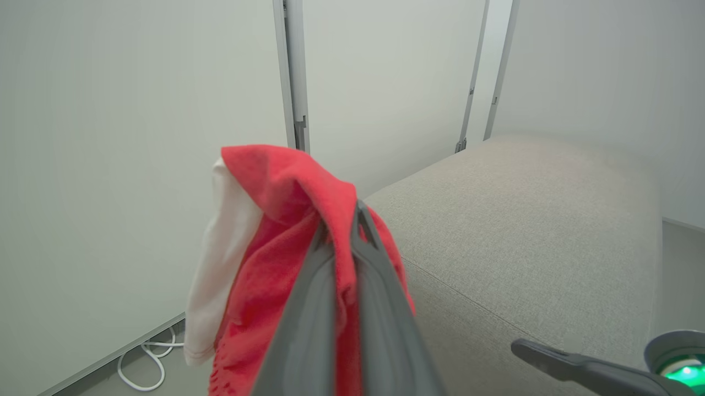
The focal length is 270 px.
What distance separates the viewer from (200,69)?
0.533m

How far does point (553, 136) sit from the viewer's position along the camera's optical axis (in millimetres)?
1089

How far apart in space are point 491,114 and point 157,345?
1.606 meters

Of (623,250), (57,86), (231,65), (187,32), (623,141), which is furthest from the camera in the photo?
(623,141)

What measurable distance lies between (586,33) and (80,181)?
62.63 inches

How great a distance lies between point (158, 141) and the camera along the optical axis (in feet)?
1.701

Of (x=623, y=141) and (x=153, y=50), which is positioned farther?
(x=623, y=141)

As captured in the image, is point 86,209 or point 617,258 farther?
point 86,209

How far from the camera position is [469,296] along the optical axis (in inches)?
15.62

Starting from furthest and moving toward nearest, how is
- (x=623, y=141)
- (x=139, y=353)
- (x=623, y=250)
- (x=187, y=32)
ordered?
(x=623, y=141), (x=139, y=353), (x=187, y=32), (x=623, y=250)

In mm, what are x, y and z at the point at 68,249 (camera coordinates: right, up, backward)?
(-523, -110, -464)

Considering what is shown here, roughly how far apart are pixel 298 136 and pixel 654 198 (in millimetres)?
950

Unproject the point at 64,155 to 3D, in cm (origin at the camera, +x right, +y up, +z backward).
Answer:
(-48.4, 5.8, -42.4)

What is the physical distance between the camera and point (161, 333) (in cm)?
68.9

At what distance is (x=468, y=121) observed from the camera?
148.3cm

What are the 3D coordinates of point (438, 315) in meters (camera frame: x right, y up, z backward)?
(0.132, -0.197, -0.417)

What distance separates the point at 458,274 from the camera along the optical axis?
0.424m

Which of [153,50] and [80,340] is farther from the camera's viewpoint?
[80,340]

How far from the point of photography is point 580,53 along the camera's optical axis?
1.023 m

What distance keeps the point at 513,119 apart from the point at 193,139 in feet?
4.459

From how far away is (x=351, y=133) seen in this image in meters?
0.902

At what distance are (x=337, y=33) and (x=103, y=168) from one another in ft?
2.041

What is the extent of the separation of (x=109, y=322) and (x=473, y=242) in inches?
30.14
